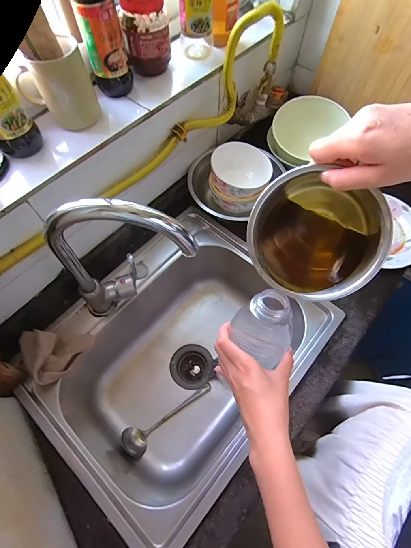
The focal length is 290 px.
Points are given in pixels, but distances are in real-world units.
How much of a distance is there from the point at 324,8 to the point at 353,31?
0.098 meters

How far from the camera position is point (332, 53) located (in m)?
0.700

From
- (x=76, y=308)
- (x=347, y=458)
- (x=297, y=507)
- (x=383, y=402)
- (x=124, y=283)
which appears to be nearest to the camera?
(x=297, y=507)

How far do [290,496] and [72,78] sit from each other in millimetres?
580

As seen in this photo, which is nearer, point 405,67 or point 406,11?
point 406,11

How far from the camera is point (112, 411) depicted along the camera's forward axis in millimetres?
654

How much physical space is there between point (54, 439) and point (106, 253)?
37.6cm

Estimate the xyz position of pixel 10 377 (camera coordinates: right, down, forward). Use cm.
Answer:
(-34.1, 18.1, 50.1)

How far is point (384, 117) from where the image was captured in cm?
21.9

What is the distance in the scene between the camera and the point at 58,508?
0.445 metres

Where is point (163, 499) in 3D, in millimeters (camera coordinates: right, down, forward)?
(-73, 394, 500)

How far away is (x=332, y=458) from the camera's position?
0.403 m

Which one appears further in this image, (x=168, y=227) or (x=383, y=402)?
(x=383, y=402)

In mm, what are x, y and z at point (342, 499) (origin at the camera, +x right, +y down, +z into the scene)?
(164, 270, 343)

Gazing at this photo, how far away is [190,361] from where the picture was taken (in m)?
0.785

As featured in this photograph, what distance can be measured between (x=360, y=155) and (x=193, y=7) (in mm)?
489

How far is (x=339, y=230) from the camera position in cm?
34.2

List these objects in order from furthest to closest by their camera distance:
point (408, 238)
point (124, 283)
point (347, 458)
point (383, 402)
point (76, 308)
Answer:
point (408, 238), point (76, 308), point (124, 283), point (383, 402), point (347, 458)

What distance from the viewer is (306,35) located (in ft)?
2.413

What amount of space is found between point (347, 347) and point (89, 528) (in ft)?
1.757

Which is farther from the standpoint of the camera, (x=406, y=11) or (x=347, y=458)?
(x=406, y=11)

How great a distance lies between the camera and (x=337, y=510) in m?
0.339

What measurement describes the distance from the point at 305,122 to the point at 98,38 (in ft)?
1.691
